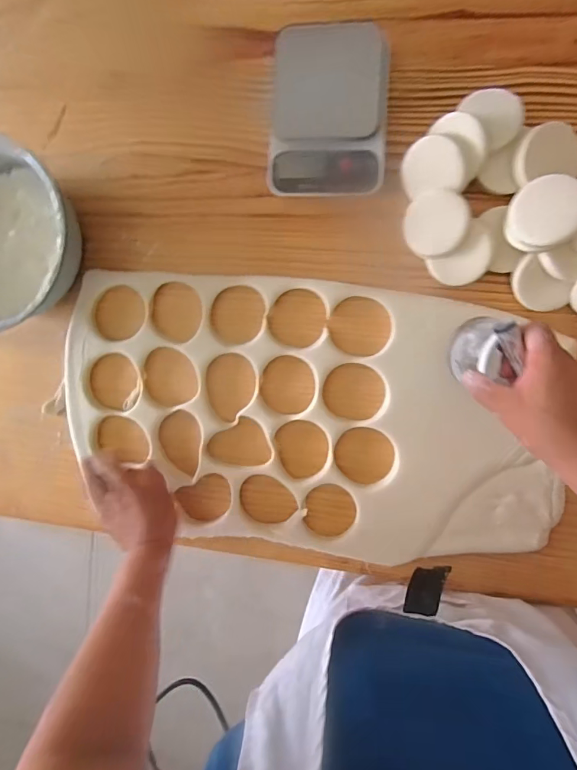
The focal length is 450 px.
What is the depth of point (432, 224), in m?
0.486
